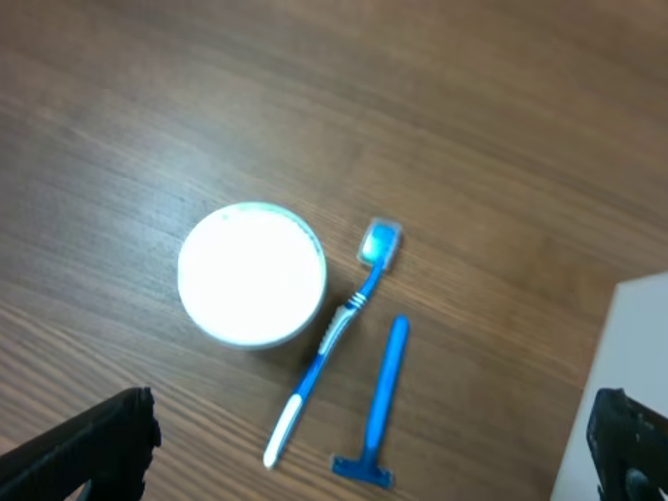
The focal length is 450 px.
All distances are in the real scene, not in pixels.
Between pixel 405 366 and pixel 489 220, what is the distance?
13.4 cm

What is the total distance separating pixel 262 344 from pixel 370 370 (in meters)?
0.103

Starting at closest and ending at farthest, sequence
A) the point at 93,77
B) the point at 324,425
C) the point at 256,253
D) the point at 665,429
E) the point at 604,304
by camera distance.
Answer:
1. the point at 665,429
2. the point at 256,253
3. the point at 324,425
4. the point at 604,304
5. the point at 93,77

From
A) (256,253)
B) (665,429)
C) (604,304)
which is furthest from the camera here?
(604,304)

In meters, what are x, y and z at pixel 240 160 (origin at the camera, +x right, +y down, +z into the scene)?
(-0.072, -0.070, 0.361)

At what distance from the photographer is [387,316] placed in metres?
0.334

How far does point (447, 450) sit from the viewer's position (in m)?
0.314

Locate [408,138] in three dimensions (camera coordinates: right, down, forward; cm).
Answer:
(6.2, -9.3, 37.0)

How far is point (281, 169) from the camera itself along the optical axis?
360mm

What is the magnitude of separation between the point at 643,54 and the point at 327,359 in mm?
403

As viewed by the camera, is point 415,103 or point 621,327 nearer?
point 621,327

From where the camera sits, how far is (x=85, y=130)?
36.3 centimetres

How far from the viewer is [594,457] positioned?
89 millimetres

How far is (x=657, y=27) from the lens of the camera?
1.331 ft

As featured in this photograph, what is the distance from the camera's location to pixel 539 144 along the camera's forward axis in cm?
37.3

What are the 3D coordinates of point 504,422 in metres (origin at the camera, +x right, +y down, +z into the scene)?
(0.125, 0.126, 0.318)

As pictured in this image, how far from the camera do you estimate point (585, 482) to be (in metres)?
0.275

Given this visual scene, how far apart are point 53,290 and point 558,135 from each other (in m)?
0.413

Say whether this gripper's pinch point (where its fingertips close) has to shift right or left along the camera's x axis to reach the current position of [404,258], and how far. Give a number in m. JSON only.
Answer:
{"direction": "right", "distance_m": 0.047}

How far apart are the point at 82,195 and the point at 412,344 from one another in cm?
26.7

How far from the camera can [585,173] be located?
0.367 meters

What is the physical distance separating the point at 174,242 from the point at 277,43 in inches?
7.39

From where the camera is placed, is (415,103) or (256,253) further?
(415,103)

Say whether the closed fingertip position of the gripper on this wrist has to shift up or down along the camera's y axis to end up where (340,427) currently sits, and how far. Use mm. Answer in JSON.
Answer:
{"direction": "down", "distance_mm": 90}

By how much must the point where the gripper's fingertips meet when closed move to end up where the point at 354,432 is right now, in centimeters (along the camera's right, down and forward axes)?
(0.6, 9.3, 22.1)

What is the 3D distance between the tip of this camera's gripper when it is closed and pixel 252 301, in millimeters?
171

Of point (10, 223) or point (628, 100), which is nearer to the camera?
point (10, 223)
